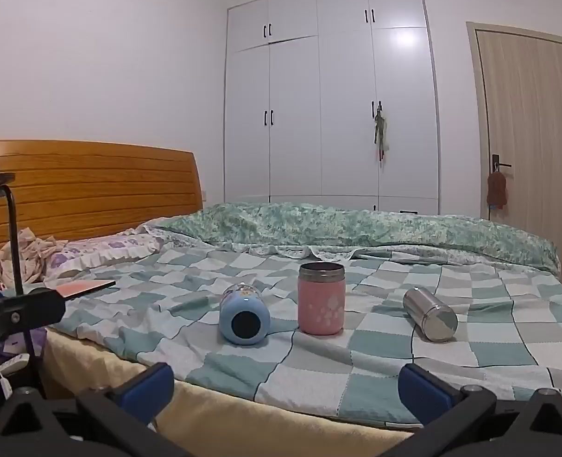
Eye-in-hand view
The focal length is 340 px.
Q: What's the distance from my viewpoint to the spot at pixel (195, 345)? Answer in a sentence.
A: From the viewpoint of this photo, the spot at pixel (195, 345) is 480 millimeters away.
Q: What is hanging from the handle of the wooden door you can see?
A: A reddish-brown item is hanging from the door handle.
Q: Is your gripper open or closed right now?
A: It's open.
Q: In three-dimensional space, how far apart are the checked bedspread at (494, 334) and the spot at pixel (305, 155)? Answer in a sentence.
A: The Euclidean distance from the checked bedspread at (494, 334) to the spot at pixel (305, 155) measures 2188 millimeters.
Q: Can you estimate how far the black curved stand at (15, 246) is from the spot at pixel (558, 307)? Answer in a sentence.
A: The actual distance between the spot at pixel (558, 307) and the black curved stand at (15, 246) is close to 1055 millimeters.
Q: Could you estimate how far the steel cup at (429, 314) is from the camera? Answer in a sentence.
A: The scene depth at the steel cup at (429, 314) is 506 millimeters.
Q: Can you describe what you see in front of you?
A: I see a bedroom with a bed covered in a green, white and grey checked spread, on which a blue container, a pink cup and a silver cup sit in front of white wardrobes and a wooden door.
